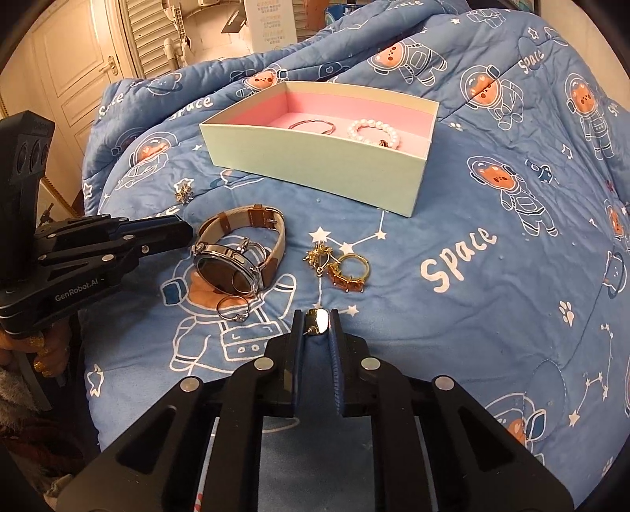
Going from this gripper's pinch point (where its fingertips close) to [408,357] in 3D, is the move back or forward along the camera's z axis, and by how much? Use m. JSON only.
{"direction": "back", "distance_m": 0.023}

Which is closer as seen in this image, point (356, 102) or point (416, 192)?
point (416, 192)

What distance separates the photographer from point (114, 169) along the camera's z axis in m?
0.246

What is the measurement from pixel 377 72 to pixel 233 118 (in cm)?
22.1

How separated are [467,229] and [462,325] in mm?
75

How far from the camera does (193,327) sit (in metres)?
0.120

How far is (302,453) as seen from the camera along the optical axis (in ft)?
0.262

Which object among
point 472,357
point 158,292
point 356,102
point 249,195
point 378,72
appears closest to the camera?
point 472,357

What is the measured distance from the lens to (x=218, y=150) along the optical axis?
0.204 m

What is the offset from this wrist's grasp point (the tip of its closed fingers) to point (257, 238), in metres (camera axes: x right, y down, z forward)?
(-0.040, -0.047, 0.031)

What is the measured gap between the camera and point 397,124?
0.799 ft

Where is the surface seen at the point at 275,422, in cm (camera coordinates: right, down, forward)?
(-1.8, 7.6, 8.9)

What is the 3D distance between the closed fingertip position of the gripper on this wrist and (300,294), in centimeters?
1.7

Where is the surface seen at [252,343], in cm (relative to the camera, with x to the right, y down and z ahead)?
(-3.2, 4.6, 11.5)

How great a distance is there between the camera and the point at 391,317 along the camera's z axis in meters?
0.121

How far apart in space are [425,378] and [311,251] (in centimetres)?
9.6

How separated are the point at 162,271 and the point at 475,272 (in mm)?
208

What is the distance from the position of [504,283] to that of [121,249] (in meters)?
0.234

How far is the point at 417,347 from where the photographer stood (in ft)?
0.356

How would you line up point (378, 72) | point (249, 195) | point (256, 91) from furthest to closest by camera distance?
1. point (256, 91)
2. point (378, 72)
3. point (249, 195)

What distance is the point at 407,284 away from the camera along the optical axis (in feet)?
0.432

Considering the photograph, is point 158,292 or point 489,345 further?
point 158,292

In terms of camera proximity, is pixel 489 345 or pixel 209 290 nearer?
pixel 489 345

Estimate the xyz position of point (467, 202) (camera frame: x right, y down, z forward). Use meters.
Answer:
(0.125, -0.042, 0.167)

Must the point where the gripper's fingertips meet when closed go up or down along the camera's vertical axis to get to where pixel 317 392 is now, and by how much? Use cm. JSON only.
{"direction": "down", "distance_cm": 2.7}

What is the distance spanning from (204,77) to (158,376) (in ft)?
1.282

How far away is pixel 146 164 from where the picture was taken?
0.229 meters
